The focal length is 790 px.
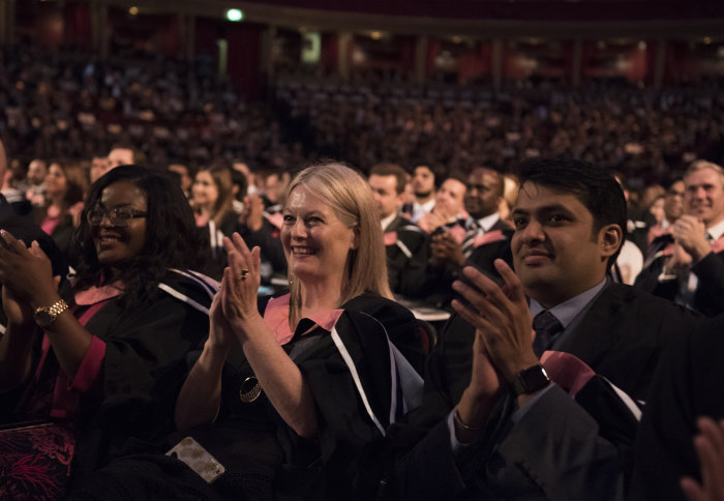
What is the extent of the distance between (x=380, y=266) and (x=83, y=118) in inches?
695

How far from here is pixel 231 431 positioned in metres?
2.39

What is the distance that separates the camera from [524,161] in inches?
89.1

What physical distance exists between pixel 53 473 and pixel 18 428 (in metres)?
0.22

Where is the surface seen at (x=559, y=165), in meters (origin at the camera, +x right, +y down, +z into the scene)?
(0.53, -0.23, 2.15)

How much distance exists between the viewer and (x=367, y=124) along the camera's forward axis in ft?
84.1

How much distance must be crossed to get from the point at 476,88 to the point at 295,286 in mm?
30000

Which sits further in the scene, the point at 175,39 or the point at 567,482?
the point at 175,39

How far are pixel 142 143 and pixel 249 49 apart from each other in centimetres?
1391

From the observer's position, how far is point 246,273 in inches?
81.8

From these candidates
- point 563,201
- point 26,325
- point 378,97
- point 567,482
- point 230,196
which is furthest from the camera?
point 378,97

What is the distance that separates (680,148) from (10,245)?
78.7 feet

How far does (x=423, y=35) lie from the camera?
34.5m

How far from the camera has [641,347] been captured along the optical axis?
191 centimetres

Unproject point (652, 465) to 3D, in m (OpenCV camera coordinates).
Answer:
(0.50, 0.37, 1.37)

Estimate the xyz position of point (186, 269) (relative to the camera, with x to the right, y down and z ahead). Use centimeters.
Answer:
(-64, 7, 291)

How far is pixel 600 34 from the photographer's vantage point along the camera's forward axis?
33.1 m

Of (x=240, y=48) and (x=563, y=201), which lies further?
(x=240, y=48)

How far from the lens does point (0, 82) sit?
18.8m

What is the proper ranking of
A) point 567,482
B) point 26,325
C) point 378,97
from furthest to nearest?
point 378,97, point 26,325, point 567,482

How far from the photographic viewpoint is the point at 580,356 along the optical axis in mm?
1937

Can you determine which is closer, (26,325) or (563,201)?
(563,201)

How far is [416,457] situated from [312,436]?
38 centimetres
